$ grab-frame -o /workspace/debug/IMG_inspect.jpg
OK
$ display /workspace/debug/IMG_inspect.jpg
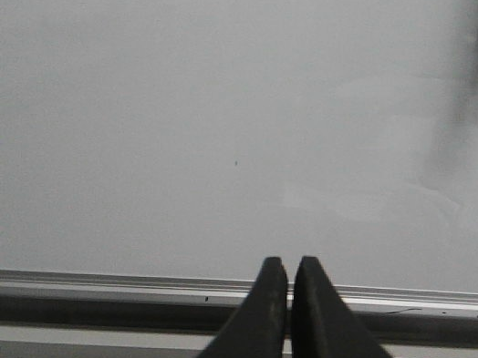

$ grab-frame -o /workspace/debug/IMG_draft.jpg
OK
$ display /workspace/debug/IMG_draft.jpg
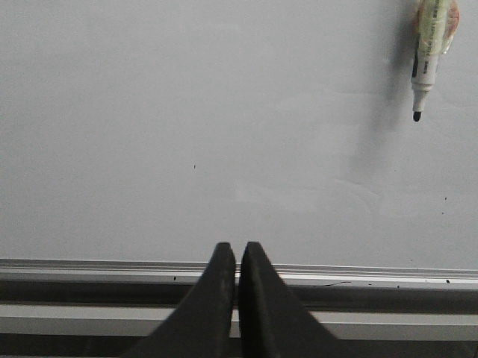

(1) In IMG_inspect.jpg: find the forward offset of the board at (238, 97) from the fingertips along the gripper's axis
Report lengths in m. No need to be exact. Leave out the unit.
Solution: 0.16
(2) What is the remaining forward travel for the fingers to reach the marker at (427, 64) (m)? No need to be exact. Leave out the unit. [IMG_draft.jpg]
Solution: 0.15
